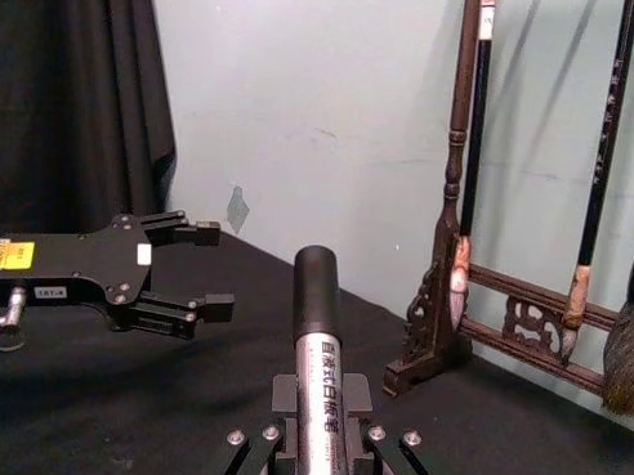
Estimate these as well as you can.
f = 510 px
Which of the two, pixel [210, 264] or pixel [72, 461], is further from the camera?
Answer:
pixel [210, 264]
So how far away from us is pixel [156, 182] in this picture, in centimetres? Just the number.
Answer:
98.6
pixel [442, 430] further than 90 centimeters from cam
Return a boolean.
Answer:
False
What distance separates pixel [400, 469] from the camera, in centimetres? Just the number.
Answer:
12.7
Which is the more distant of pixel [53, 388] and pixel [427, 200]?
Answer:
pixel [427, 200]
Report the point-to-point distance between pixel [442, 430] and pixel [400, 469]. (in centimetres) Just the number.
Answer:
26.6
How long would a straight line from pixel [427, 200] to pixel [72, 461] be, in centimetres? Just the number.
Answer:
36.6
